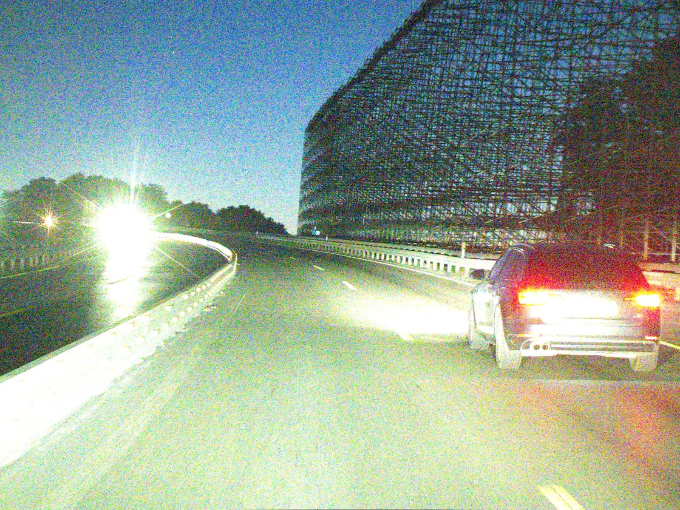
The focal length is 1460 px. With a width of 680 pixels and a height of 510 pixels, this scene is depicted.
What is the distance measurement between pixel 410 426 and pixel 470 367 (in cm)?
543

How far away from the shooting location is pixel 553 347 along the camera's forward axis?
14.7m

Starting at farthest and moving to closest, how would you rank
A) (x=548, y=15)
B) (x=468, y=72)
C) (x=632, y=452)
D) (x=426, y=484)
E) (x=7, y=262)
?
(x=468, y=72) → (x=548, y=15) → (x=7, y=262) → (x=632, y=452) → (x=426, y=484)

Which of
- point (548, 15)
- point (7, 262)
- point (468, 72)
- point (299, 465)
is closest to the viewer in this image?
point (299, 465)

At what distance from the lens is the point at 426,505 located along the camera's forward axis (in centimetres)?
832

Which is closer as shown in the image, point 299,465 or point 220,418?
point 299,465

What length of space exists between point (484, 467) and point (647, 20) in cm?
4265

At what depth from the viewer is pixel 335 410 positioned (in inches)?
502

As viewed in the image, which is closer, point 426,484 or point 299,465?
point 426,484

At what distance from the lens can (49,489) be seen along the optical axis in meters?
8.78

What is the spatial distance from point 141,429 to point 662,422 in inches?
174

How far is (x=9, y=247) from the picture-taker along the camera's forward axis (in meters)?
44.6

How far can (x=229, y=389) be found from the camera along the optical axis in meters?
14.2

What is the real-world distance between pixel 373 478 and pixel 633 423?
3833 mm

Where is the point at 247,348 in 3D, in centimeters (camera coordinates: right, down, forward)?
(-122, 123, 1922)

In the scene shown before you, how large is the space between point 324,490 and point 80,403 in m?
3.69

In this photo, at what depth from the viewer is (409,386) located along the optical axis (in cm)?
1486

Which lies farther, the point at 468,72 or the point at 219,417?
the point at 468,72

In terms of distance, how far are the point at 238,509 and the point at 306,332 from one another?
1393 cm

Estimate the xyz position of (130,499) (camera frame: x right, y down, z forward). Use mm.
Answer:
(-1210, 1407, 8444)

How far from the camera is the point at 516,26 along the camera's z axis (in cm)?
7609

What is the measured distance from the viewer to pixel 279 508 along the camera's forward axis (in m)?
8.21

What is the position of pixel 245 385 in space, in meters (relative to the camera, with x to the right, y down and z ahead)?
(-0.96, 1.30, 14.68)
